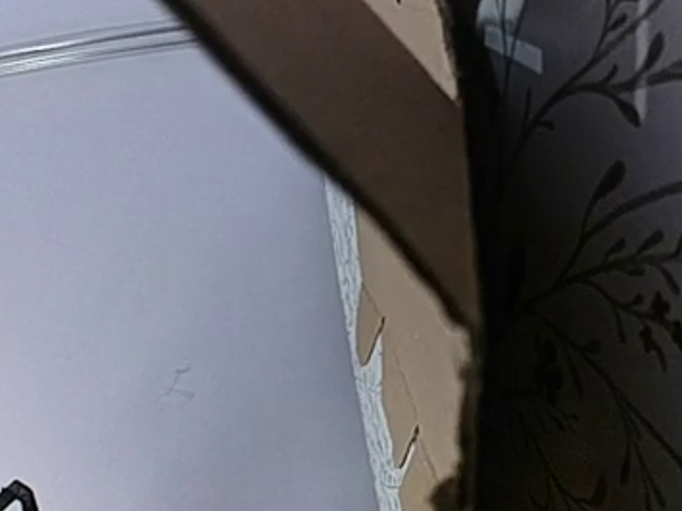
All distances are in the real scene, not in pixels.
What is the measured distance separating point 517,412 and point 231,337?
0.644 m

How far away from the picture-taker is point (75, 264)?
776mm

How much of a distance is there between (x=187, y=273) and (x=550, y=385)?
0.697 m

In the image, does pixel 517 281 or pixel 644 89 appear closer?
pixel 644 89

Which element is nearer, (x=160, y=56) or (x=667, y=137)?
(x=667, y=137)

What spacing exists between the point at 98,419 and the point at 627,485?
0.738 metres

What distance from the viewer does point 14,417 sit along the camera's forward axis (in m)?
0.725

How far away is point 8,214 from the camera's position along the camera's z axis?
0.788 metres

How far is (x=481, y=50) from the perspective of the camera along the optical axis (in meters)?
0.134

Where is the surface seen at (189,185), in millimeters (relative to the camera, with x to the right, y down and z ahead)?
(-192, -85, 809)

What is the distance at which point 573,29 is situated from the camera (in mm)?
89

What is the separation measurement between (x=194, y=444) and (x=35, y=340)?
235 mm

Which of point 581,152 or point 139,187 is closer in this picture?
point 581,152

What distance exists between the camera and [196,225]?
2.612 ft

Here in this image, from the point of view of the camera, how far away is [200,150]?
0.821m

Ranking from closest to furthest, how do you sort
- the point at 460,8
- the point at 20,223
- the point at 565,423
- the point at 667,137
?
the point at 667,137 → the point at 565,423 → the point at 460,8 → the point at 20,223

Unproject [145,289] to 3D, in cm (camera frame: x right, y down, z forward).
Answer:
(-23.8, 4.2, 77.3)

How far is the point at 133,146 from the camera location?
820 mm

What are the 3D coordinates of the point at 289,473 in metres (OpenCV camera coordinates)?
(-0.064, 0.248, 0.723)

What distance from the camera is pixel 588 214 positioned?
0.310 ft

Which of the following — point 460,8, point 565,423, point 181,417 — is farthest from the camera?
point 181,417

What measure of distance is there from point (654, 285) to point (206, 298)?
72.5 centimetres

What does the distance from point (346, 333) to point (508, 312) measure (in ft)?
2.069
